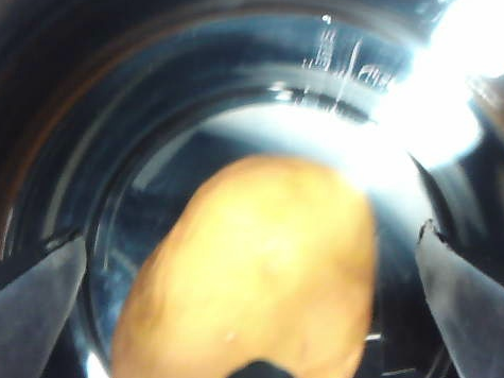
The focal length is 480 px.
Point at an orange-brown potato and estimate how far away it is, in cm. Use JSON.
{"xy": [261, 272], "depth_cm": 10.3}
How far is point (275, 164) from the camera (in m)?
0.118
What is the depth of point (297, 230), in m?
0.106
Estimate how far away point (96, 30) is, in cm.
14.2
